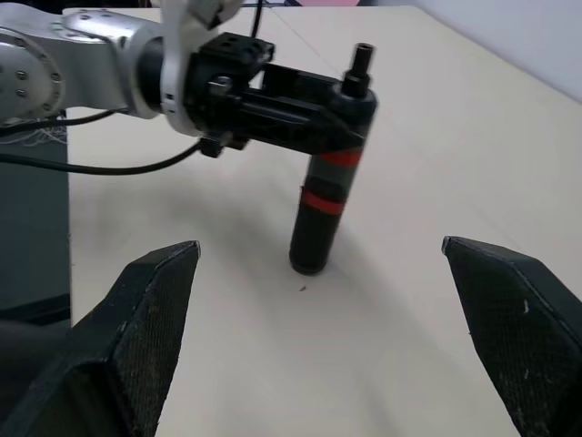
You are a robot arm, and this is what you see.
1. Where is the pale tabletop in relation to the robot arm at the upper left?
The pale tabletop is beneath the robot arm.
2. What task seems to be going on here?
Holding or handing over an object
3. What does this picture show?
A robot arm's gripper holds a dark cylindrical object with red bands over a pale tabletop, with two black gripper fingers at the lower edges of the view.
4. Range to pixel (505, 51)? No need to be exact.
70 cm
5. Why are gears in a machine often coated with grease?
Grease reduces friction and wear between the gear teeth.
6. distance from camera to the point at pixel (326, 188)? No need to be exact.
23 cm
